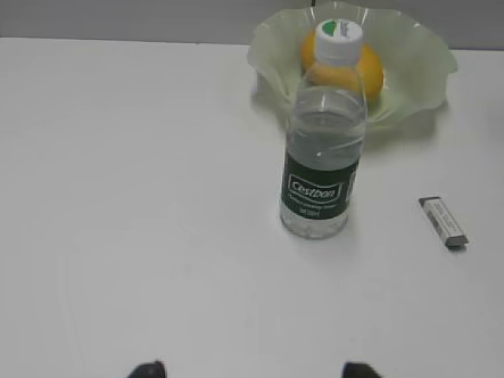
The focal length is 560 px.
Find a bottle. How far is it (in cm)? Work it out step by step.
Location: (328, 118)
Edges: (290, 121), (363, 136)
Apparent span = √((363 − 290)² + (136 − 121)²) = 75 px
Real span ≈ 5.5 cm
Distance = focal length × real span / apparent span = 560 × 5.5 / 75 = 41.1 cm
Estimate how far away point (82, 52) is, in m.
0.663
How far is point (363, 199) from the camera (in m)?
0.511
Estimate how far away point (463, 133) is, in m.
0.582
